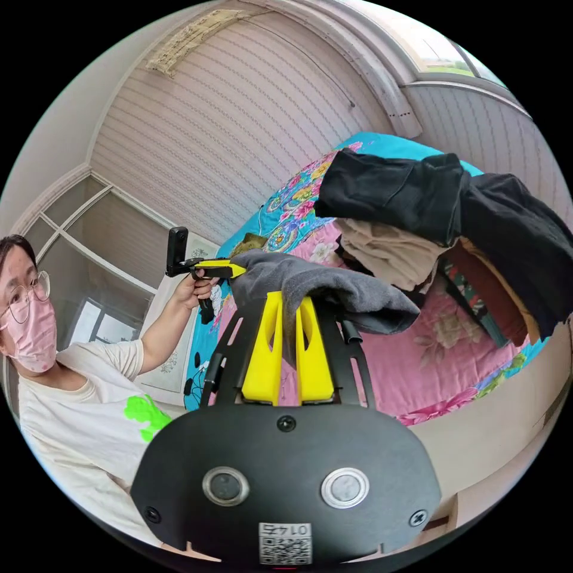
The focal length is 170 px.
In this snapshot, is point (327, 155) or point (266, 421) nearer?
point (266, 421)

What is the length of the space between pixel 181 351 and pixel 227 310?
0.628m

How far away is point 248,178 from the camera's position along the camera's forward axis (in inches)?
60.92

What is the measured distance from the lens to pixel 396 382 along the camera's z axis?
1.035ft

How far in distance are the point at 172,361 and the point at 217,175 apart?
1.890 metres

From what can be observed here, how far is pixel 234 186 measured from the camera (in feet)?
5.262

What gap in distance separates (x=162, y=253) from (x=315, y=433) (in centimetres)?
286.7

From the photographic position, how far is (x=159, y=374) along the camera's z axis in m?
1.038

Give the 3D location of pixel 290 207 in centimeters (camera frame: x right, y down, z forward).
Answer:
(5.5, -66.9, 122.1)

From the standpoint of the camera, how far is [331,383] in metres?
0.061

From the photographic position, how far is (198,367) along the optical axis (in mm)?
1148

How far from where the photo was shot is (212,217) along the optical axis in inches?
73.54

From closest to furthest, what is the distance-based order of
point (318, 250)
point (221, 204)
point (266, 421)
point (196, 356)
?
point (266, 421) → point (318, 250) → point (196, 356) → point (221, 204)

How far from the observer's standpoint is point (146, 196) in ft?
4.795

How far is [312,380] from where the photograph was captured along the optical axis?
0.063 meters

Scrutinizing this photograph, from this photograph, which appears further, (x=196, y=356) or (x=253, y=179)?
(x=253, y=179)

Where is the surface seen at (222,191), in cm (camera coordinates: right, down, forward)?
(-69.3, -114.1, 163.3)

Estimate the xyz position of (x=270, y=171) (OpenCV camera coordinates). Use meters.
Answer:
(-0.141, -1.281, 1.509)

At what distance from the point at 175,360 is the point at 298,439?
1.571m

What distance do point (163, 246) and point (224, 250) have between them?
3.633 feet

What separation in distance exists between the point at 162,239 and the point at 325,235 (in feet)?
7.553

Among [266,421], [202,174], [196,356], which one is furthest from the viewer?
[202,174]

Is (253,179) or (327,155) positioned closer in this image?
(327,155)
